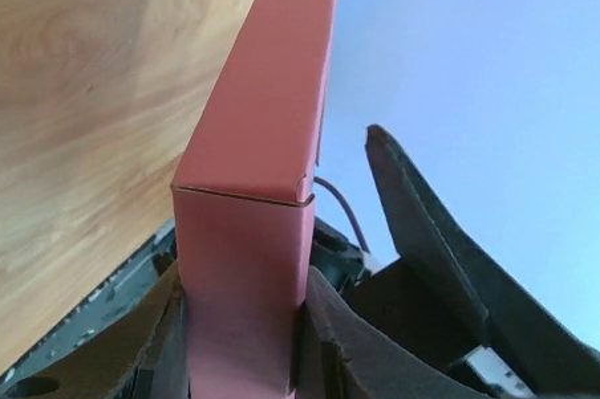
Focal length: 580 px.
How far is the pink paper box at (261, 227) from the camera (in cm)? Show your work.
True span ≈ 2.7 cm
Opposite edges: (175, 219), (311, 232)
Span in the image = √((311 − 175)² + (232 − 219)²) = 137 px
Distance = focal length × true span ÷ span in the image = 580 × 2.7 ÷ 137 = 11.4 cm
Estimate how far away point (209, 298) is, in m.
0.125
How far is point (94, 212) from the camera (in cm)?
27.8
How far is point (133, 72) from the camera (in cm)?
23.9
